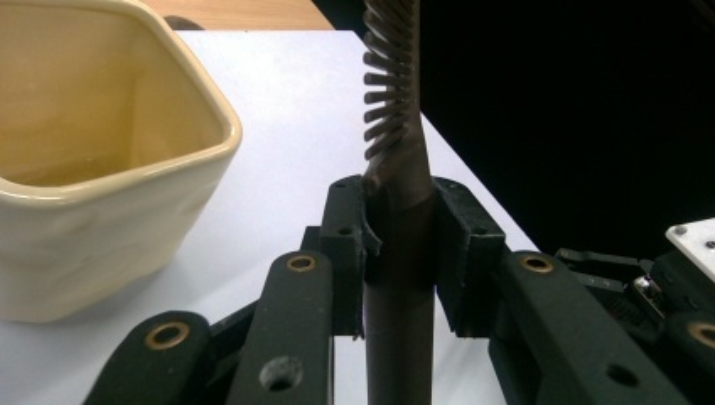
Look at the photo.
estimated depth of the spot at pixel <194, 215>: 159 millimetres
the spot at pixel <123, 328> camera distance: 180 millimetres
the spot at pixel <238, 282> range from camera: 227 millimetres
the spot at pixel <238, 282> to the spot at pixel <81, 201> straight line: 139 millimetres
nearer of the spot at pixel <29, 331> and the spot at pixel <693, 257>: the spot at pixel <29, 331>
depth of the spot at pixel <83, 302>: 162 millimetres
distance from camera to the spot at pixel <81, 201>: 97 millimetres
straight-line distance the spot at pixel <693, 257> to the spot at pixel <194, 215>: 278 millimetres
